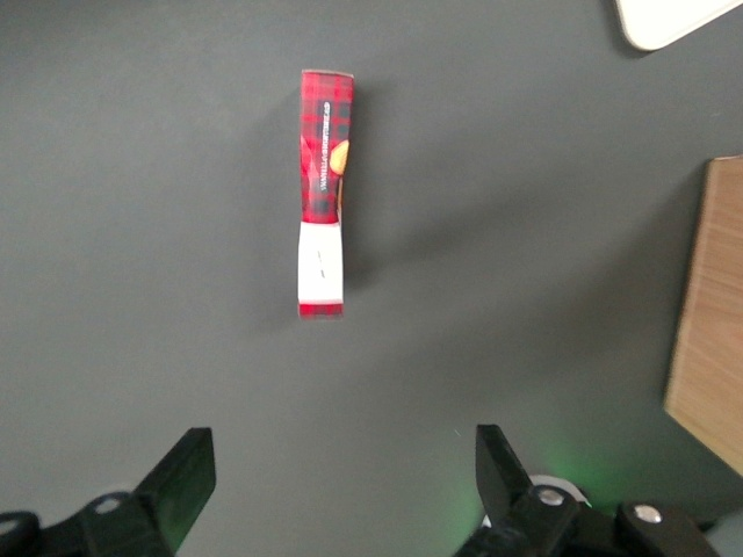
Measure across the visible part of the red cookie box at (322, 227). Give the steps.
Physical size ≈ 20.5 cm
Edges: (320, 316), (327, 70)
Size in the image = sqrt((327 - 320)^2 + (316 - 70)^2) = 246 px
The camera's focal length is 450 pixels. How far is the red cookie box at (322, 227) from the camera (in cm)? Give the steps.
Depth = focal length * physical size / size in the image = 450 * 20.5 / 246 = 37.5 cm
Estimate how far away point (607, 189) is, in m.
0.510
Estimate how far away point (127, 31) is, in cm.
40.2
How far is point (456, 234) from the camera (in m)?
0.509
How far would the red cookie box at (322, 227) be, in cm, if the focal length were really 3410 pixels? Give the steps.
Depth = focal length * physical size / size in the image = 3410 * 20.5 / 246 = 284.2 cm
